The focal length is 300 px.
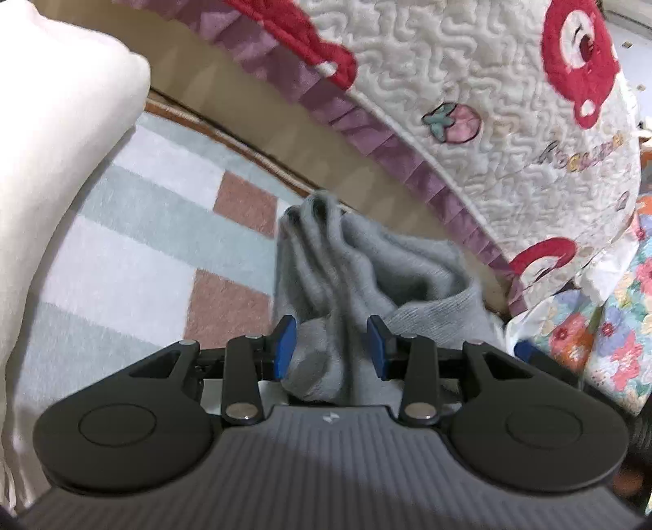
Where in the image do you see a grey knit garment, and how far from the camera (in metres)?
[358,269], 0.182 metres

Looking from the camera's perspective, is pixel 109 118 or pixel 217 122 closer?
pixel 109 118

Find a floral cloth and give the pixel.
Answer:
[611,326]

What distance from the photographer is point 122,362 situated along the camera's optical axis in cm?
12.0

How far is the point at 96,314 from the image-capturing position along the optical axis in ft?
0.400

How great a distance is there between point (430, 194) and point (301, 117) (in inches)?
8.37

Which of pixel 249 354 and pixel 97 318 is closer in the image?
pixel 249 354

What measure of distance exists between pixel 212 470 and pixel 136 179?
8.38 inches

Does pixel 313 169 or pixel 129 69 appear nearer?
pixel 129 69

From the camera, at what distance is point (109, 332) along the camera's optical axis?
0.404ft

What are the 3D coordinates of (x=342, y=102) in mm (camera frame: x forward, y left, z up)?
(321, -17, 172)

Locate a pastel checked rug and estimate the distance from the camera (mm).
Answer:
(142, 253), 165 mm

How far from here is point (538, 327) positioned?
26.46 inches

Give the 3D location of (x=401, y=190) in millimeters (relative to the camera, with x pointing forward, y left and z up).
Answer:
(421, -106, 89)

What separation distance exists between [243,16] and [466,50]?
0.255 meters

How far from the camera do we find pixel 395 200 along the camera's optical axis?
43.4cm

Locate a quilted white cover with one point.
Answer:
(468, 82)

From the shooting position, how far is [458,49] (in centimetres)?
28.0

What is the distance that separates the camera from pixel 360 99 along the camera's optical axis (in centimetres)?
32.0

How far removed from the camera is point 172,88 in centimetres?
28.5

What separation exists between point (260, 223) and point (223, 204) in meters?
0.039
